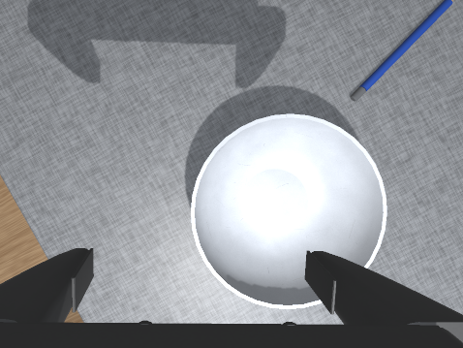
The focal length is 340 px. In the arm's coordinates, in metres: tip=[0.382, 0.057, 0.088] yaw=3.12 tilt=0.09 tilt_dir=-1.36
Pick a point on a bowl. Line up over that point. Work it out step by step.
Bowl: at (286, 206)
Spot straight below the gripper: (193, 205)
Offset right in the image ≈ 0.086 m
Offset up in the image ≈ -0.007 m
Image right, in the arm's axes = (cos(yaw), sin(yaw)) = (cos(3.12), sin(3.12)) = (-1.000, 0.022)
Image up, in the arm's axes = (-sin(yaw), cos(yaw)) = (-0.022, -1.000)
Move = offset right * image right + offset up * image up = 0.086 * (-1.000, 0.022) + (-0.007) * (-0.022, -1.000) = (-0.086, 0.009) m
New position = tip + move = (0.382, 0.057) + (-0.086, 0.009) = (0.296, 0.066) m
Length of the move = sqrt((-0.086)^2 + 0.009^2) = 0.086 m
Lined up already (within 0.02 m)? 0.086 >= 0.02, so no
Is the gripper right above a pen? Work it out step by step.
Pen: at (402, 47)
Spot straight below the gripper: (193, 205)
Offset right in the image ≈ 0.184 m
Offset up in the image ≈ 0.138 m
Image right, in the arm's axes = (cos(yaw), sin(yaw)) = (cos(3.12), sin(3.12)) = (-1.000, 0.022)
Image up, in the arm's axes = (-sin(yaw), cos(yaw)) = (-0.022, -1.000)
Move = offset right * image right + offset up * image up = 0.184 * (-1.000, 0.022) + 0.138 * (-0.022, -1.000) = (-0.187, -0.134) m
New position = tip + move = (0.382, 0.057) + (-0.187, -0.134) = (0.195, -0.077) m
Length of the move = sqrt((-0.187)^2 + (-0.134)^2) = 0.230 m
Lined up (within 0.02 m)? 0.230 >= 0.02, so no
